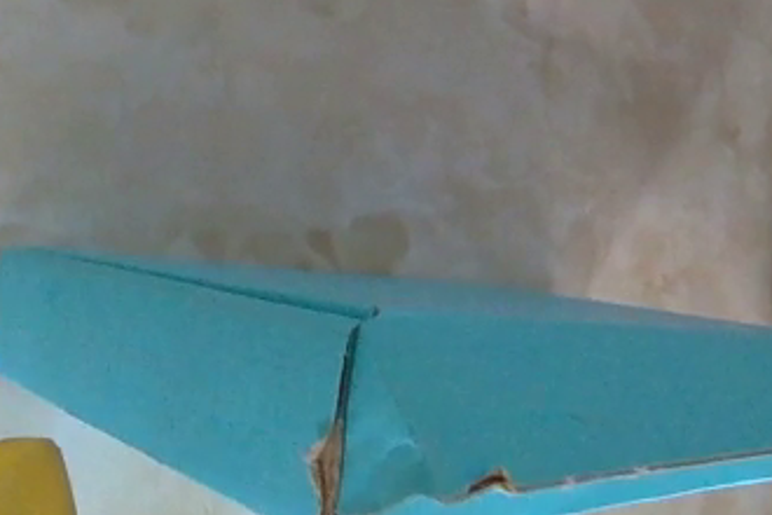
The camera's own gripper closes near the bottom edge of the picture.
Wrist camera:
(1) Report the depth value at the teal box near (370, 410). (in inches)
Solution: 4.5 in
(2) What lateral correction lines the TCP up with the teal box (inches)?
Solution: 0.4 in to the left
